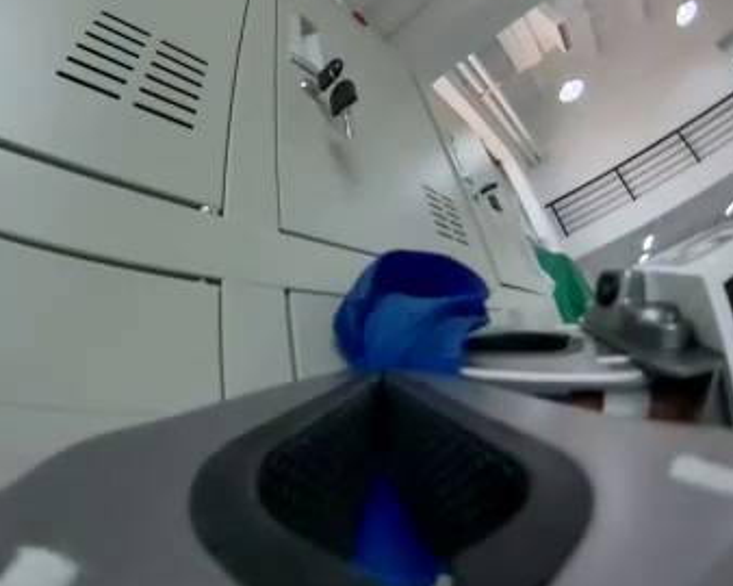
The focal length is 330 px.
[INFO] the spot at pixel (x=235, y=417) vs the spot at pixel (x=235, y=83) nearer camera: the spot at pixel (x=235, y=417)
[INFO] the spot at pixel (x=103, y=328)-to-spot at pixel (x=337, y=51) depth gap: 19.8 centimetres
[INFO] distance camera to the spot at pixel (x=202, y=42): 14.6 centimetres
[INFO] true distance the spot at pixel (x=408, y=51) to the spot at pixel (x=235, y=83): 154.1 centimetres
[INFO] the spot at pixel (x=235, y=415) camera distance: 8.0 centimetres
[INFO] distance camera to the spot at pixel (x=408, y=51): 127.5 centimetres
